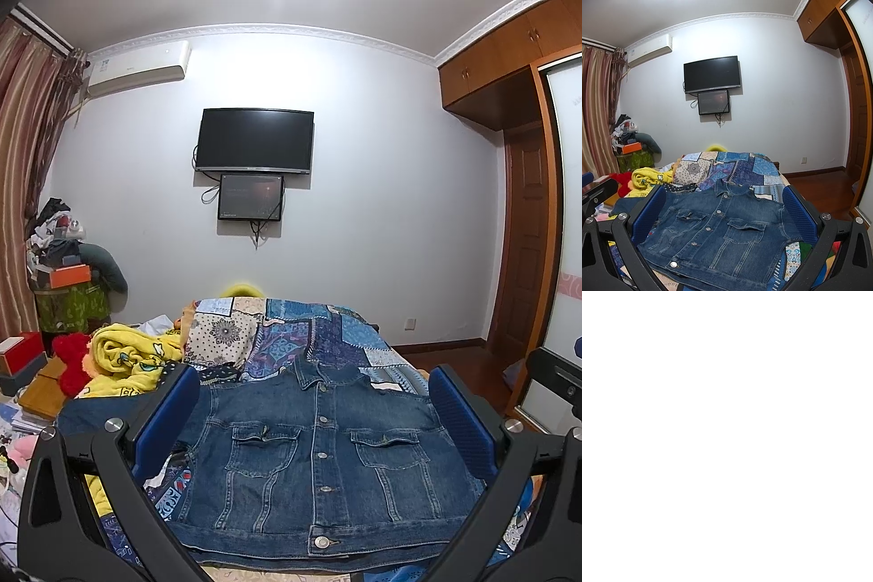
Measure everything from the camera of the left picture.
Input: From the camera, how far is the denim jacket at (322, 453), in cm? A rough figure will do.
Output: 40
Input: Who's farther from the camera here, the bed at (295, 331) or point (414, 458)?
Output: bed at (295, 331)
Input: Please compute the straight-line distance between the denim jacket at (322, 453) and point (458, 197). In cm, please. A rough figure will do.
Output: 212
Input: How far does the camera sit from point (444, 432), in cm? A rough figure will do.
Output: 43
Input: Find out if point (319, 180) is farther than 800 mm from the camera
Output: Yes
